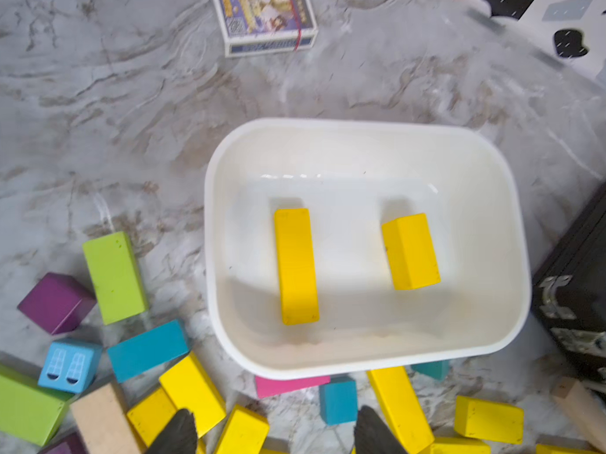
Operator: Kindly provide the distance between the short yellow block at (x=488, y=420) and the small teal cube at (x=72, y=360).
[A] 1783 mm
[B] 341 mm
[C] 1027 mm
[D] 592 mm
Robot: B
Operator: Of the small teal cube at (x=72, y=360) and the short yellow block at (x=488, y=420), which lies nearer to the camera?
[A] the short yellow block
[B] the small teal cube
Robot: B
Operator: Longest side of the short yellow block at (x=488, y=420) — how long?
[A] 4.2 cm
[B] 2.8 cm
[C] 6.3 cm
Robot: C
